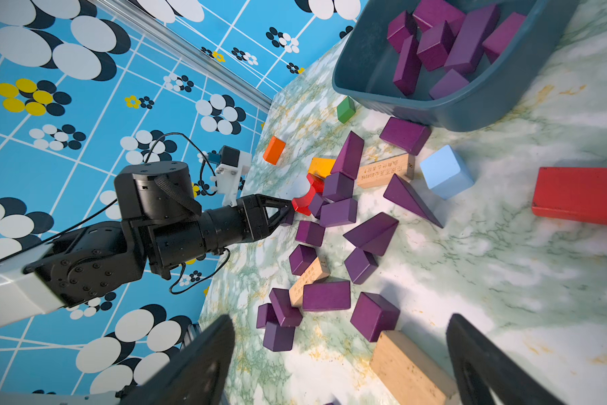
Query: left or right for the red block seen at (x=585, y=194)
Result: Right
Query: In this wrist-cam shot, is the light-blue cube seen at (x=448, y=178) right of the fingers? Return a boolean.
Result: True
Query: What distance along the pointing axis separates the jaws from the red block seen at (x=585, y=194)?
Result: 6.2 cm
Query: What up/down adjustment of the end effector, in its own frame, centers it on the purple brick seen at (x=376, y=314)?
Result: Down by 8.4 cm
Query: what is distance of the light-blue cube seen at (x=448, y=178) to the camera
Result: 18.8 cm
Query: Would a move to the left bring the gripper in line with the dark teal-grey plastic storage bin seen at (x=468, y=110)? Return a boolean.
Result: False
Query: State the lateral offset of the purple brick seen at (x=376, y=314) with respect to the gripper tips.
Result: Right by 3.6 cm
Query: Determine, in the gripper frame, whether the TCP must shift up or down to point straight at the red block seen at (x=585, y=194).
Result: Up
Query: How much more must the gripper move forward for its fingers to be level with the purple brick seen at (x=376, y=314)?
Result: 7.1 cm
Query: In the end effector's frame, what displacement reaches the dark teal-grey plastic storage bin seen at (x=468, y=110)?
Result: Right by 10.5 cm, up by 6.6 cm and forward by 12.8 cm
